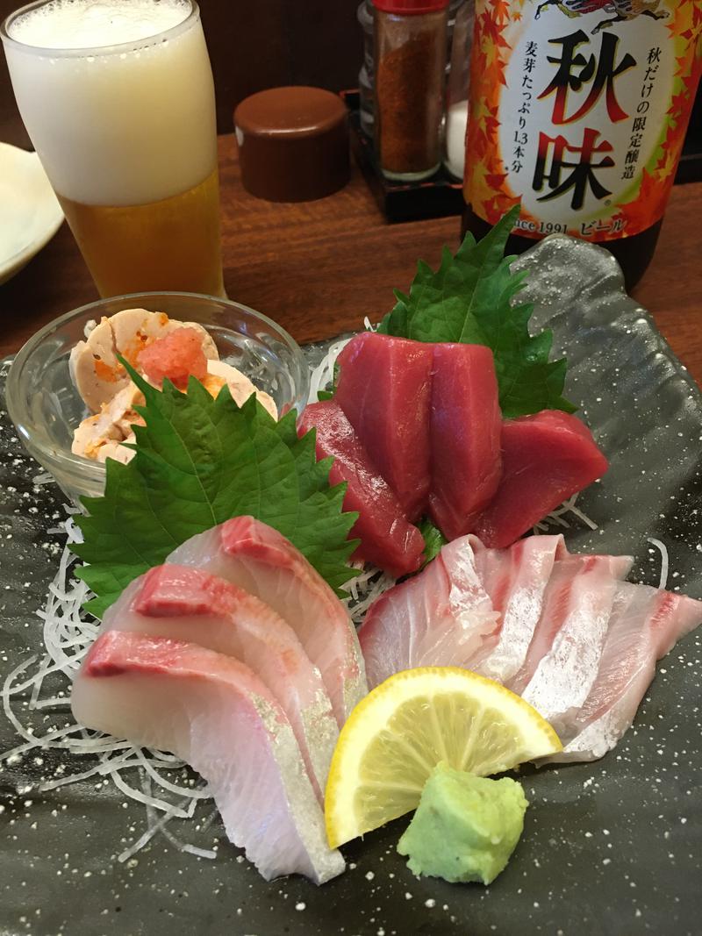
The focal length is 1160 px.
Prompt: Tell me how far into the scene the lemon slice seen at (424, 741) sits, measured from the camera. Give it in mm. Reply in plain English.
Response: From the lens, the lemon slice seen at (424, 741) is about 273 mm away.

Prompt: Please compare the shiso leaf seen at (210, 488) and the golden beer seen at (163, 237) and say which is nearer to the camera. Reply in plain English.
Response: Between the shiso leaf seen at (210, 488) and the golden beer seen at (163, 237), the one closer to the camera is the shiso leaf.

